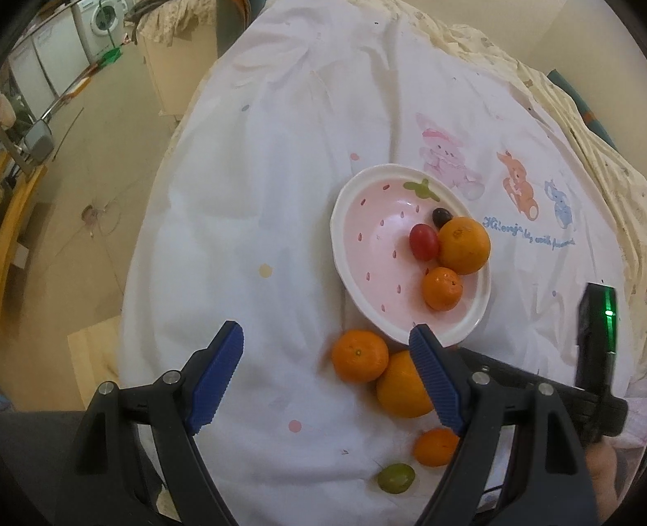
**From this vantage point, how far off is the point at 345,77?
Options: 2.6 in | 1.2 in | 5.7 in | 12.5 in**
12.5 in

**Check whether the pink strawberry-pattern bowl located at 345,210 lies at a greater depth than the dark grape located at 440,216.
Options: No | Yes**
No

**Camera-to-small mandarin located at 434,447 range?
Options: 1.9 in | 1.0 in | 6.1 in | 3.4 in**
6.1 in

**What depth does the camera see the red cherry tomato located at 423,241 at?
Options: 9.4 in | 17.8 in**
9.4 in

